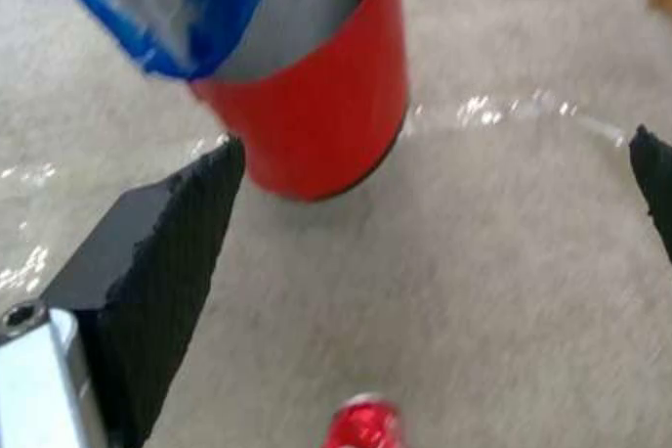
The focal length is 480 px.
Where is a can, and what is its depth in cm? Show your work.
Position in the image: (362, 429)
Endpoints: (328, 428), (401, 431)
Span in pixels = √((401 − 328)² + (431 − 428)²) = 73 px
True span ≈ 5.1 cm
Depth = focal length × true span / span in pixels = 480 × 5.1 / 73 = 33.5 cm
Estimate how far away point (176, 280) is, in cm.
8.8
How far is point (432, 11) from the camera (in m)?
0.784
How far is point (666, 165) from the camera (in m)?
0.110
